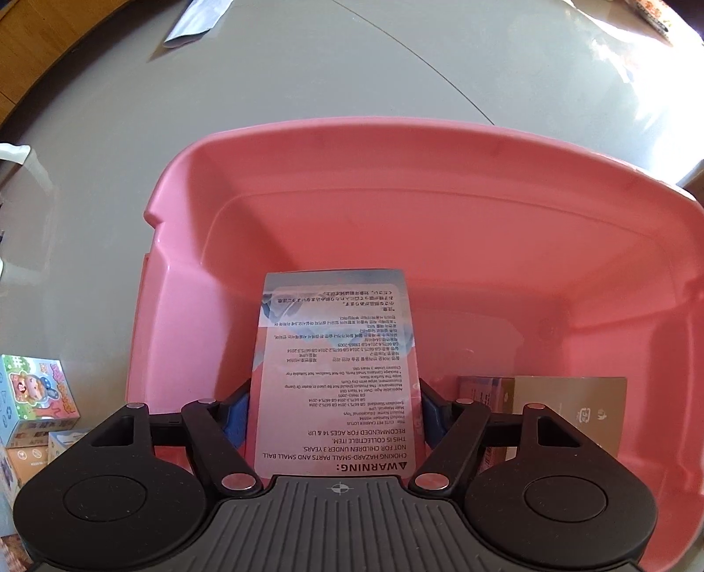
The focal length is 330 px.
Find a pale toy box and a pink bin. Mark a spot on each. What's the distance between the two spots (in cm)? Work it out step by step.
Pale toy box: pixel (336, 374), depth ≈ 11.4 cm
Pink bin: pixel (440, 145), depth ≈ 10.7 cm
Gap across the image ≈ 9.2 cm
Depth gap = 11.4 - 10.7 = 0.7 cm
Straight-line distance = √(gap across the image² + depth gap²) = √(9.2² + 0.7²) = 9.2 cm
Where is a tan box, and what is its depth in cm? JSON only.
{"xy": [572, 409], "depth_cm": 11.2}
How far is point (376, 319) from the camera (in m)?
0.123
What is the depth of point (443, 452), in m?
0.067
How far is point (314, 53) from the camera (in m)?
0.323
